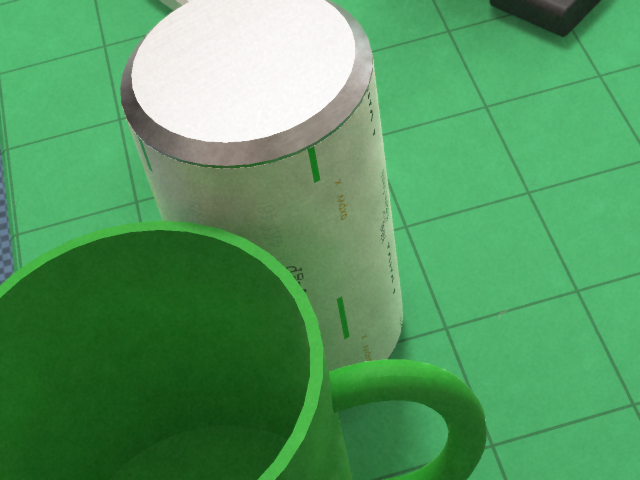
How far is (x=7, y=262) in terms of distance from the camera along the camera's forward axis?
1.501 m

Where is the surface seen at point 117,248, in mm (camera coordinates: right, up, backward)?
(-51, -2, -301)

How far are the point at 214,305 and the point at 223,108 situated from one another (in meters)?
0.057

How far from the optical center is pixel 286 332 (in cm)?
30.6

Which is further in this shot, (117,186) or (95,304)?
(117,186)

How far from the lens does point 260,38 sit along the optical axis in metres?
0.307

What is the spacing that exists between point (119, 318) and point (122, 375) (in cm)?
2.5

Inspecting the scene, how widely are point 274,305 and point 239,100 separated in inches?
2.05

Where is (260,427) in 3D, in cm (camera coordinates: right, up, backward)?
(-1.9, -5.9, -37.0)

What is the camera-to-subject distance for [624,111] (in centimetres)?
44.1

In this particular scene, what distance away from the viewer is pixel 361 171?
1.017 ft

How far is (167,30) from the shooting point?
0.314 m

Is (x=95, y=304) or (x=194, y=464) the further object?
(x=194, y=464)

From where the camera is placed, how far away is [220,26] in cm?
31.2

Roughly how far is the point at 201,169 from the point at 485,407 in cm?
13.4

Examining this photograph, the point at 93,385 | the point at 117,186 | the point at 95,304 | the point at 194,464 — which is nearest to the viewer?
the point at 95,304

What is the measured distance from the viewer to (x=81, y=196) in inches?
17.63

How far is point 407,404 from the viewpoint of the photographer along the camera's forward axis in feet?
1.230

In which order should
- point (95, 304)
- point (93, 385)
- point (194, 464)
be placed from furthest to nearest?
1. point (194, 464)
2. point (93, 385)
3. point (95, 304)

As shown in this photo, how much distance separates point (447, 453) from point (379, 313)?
0.200 feet

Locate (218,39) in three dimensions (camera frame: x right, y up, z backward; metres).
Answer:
(-0.026, 0.052, -0.309)

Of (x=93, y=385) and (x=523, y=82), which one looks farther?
(x=523, y=82)

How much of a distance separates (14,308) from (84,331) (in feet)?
0.093
